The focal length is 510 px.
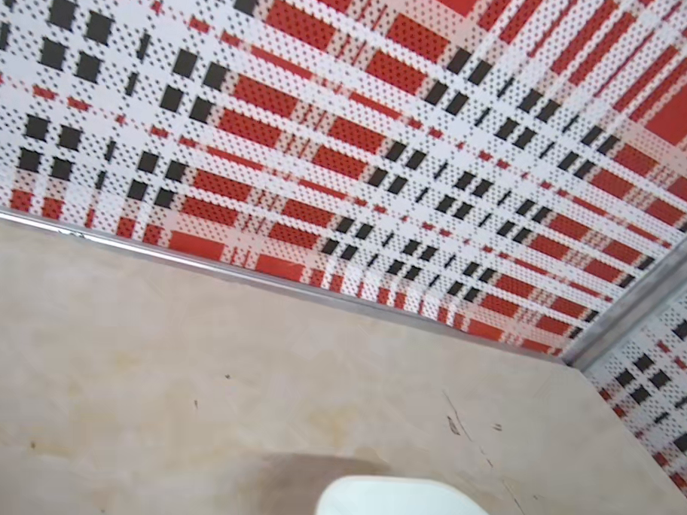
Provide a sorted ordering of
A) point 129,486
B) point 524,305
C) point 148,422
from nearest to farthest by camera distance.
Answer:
1. point 129,486
2. point 148,422
3. point 524,305

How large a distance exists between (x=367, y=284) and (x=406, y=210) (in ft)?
0.348

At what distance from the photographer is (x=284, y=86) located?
501 millimetres

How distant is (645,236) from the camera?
2.630ft

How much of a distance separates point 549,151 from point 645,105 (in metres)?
0.103

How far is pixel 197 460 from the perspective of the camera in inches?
13.71

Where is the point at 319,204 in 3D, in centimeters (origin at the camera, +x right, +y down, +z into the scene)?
(-3.2, -5.6, 59.9)

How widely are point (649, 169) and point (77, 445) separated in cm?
71.7

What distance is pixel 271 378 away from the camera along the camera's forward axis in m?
0.467

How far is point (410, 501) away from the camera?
0.375m

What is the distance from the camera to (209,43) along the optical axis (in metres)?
0.448

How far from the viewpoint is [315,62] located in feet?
1.637

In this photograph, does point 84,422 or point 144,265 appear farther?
point 144,265

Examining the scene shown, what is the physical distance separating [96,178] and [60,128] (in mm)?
57

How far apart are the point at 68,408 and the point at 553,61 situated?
556mm

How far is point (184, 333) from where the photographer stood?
1.466 feet

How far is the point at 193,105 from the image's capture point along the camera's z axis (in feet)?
1.559

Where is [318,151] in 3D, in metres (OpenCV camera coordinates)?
(-0.032, -0.105, 0.558)

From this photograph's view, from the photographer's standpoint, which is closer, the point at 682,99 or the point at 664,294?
the point at 682,99

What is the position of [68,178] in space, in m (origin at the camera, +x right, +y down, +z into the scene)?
(-0.276, -0.076, 0.466)

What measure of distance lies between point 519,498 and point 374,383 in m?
0.164

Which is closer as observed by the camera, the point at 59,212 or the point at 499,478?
the point at 59,212

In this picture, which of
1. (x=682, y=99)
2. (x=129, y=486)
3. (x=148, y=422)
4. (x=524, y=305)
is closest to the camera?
(x=129, y=486)
